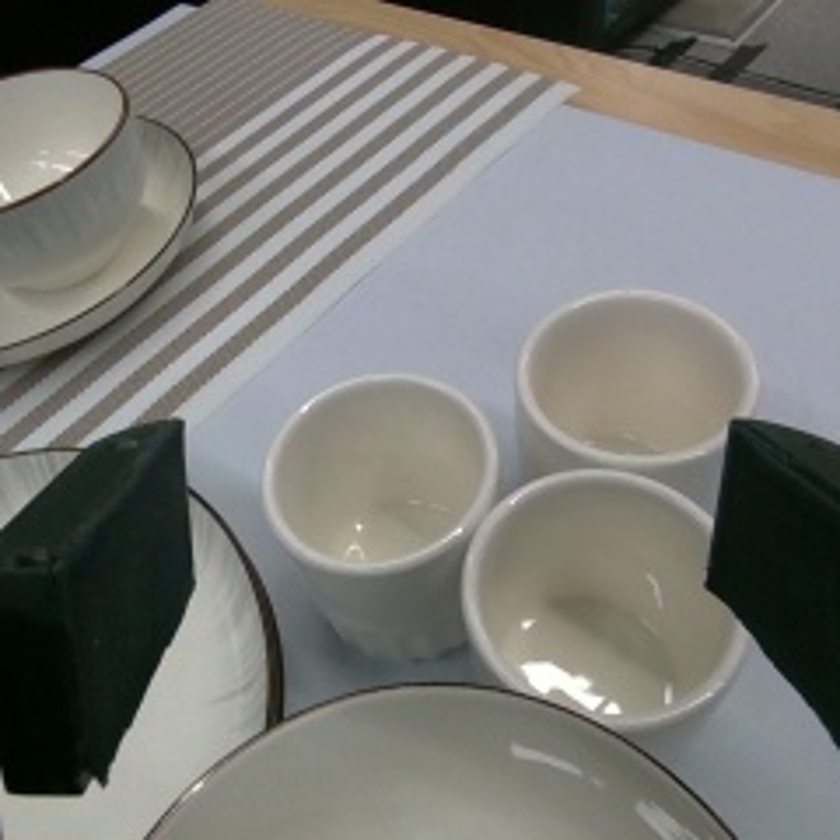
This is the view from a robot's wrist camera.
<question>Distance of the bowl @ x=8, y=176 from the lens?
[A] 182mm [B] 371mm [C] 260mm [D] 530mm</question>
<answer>B</answer>
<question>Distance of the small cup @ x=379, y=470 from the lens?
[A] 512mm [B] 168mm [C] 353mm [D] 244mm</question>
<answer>D</answer>
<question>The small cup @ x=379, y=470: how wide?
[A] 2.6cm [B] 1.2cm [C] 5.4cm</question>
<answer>C</answer>
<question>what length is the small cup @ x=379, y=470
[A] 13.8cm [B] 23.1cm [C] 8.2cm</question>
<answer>C</answer>
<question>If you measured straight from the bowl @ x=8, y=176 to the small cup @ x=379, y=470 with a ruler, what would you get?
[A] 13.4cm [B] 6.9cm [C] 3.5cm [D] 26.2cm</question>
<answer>D</answer>
